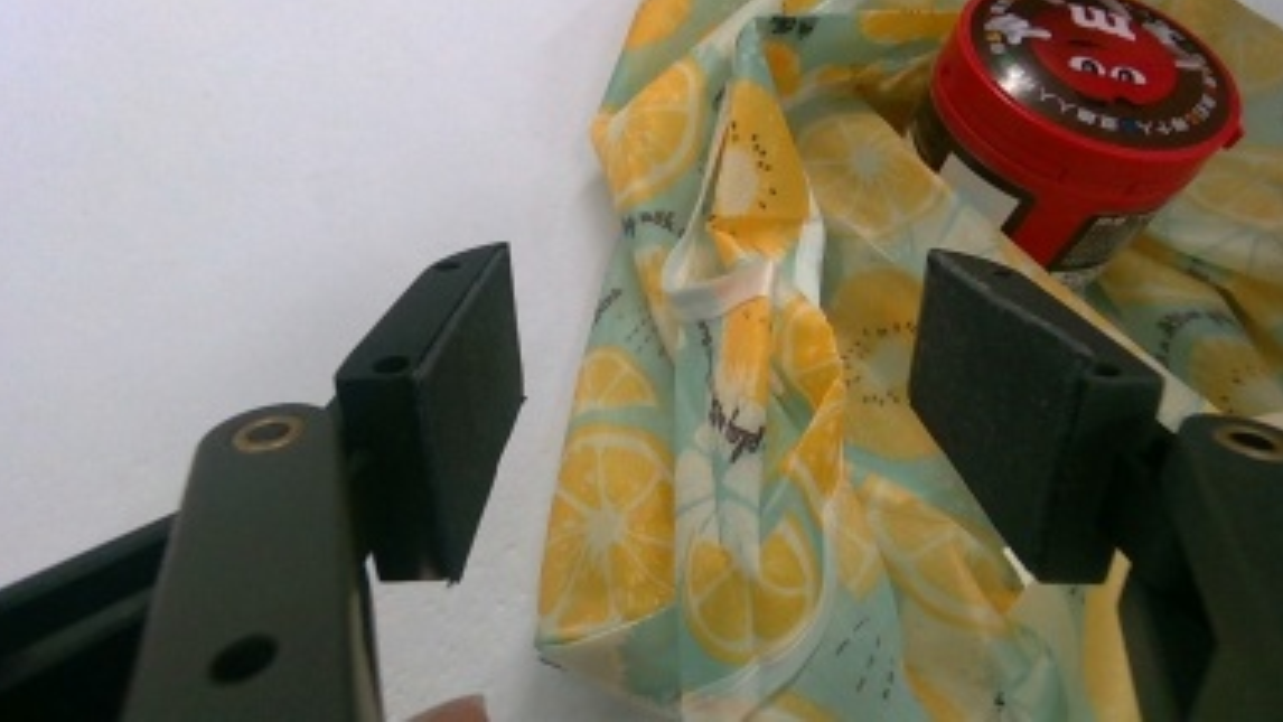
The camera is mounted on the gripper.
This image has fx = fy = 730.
Let me know whether the tub exceeds 12cm in width. Answer: no
Need depth of the tub from the camera. In centimetres, please. Answer: 15.3cm
